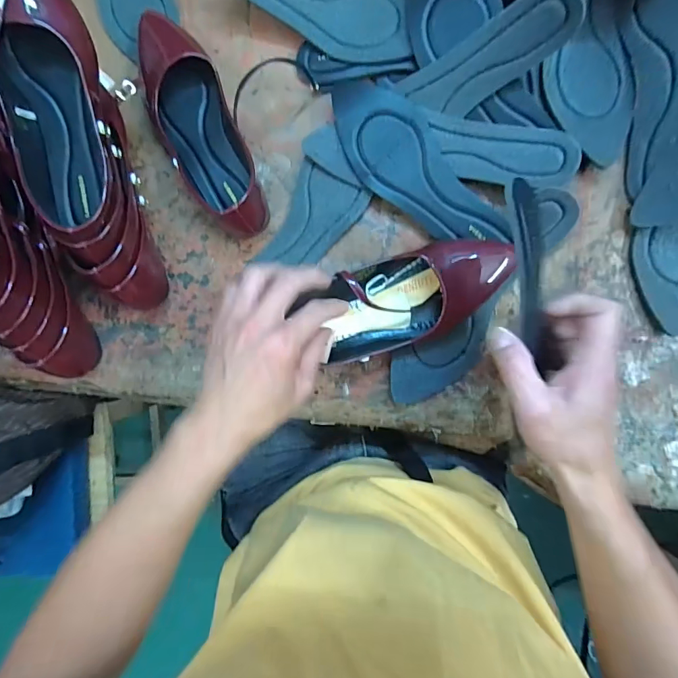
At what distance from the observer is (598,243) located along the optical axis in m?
0.43

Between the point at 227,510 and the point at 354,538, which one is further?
the point at 227,510

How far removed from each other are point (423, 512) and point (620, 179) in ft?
1.22

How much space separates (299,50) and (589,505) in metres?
0.50

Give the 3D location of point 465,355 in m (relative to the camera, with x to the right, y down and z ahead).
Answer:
(0.124, 0.015, 0.445)

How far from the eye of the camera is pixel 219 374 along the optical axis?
31.6 centimetres

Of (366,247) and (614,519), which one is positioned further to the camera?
(366,247)

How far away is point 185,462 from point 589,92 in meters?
0.49

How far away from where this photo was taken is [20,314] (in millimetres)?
370

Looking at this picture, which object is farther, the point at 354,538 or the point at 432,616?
the point at 354,538

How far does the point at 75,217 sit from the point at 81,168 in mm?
46

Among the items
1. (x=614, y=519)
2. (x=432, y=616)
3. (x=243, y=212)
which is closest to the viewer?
(x=432, y=616)

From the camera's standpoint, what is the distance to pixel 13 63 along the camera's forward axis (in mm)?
350

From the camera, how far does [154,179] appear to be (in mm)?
460

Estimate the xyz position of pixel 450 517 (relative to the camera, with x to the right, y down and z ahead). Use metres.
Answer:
(0.102, 0.165, 0.427)

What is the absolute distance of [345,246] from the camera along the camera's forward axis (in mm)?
452

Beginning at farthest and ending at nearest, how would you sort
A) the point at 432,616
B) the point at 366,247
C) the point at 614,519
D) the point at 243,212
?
the point at 366,247
the point at 243,212
the point at 614,519
the point at 432,616

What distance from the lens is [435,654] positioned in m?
0.25

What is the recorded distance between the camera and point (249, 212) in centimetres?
41.3

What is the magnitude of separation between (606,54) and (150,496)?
0.56 metres

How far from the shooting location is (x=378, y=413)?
456 mm

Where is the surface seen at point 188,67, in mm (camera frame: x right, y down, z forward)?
(-169, -304, 449)

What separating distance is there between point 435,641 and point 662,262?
0.39 meters
